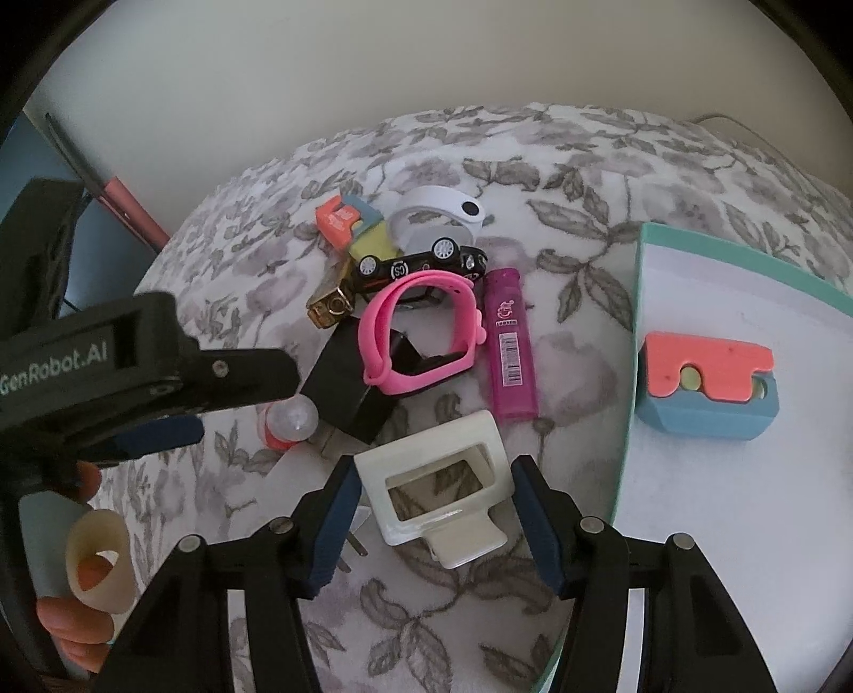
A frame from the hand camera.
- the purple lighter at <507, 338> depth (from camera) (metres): 0.145
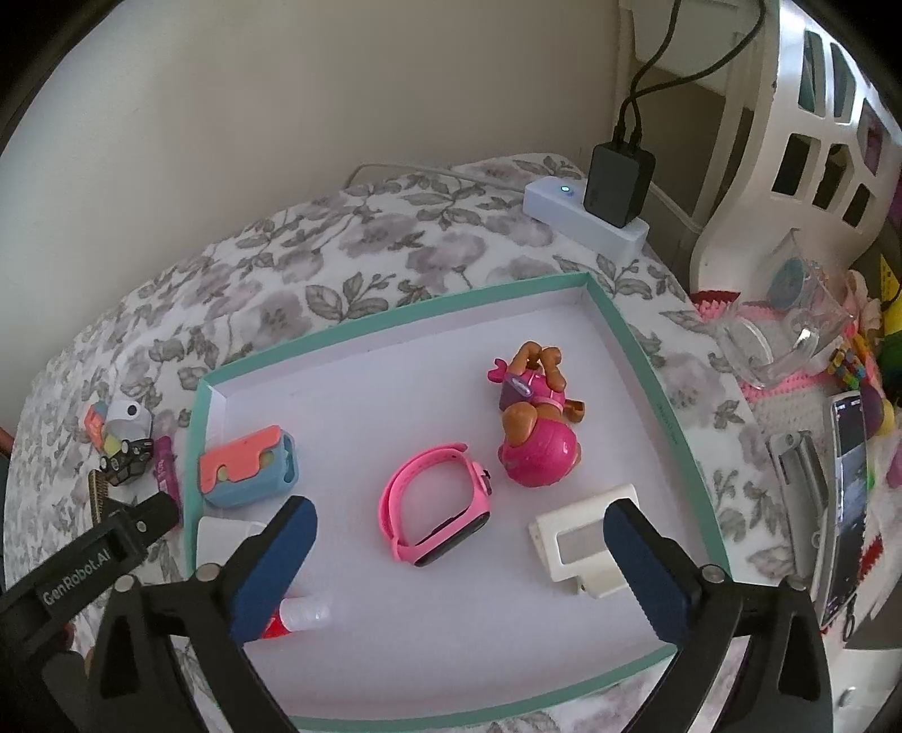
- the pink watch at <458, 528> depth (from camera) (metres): 0.154
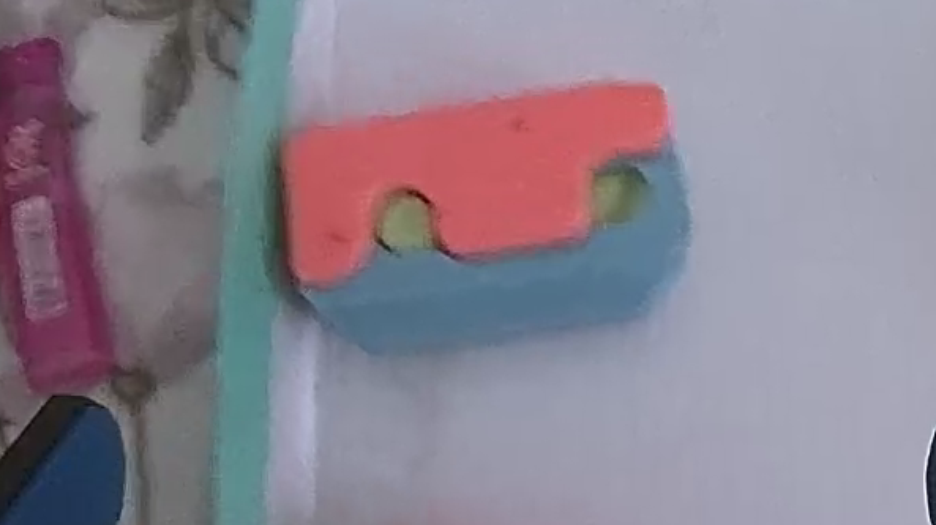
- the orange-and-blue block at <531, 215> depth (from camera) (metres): 0.164
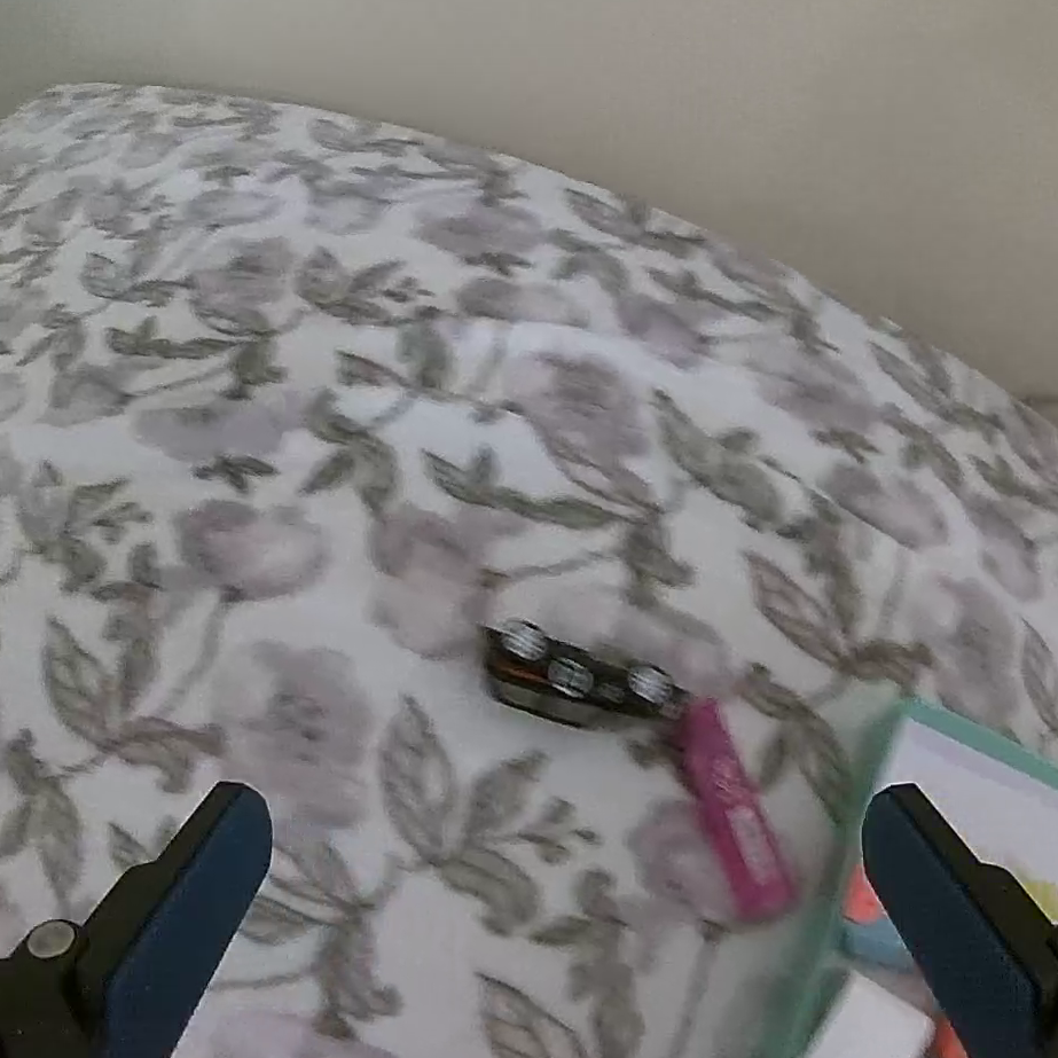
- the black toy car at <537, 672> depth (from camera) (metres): 0.226
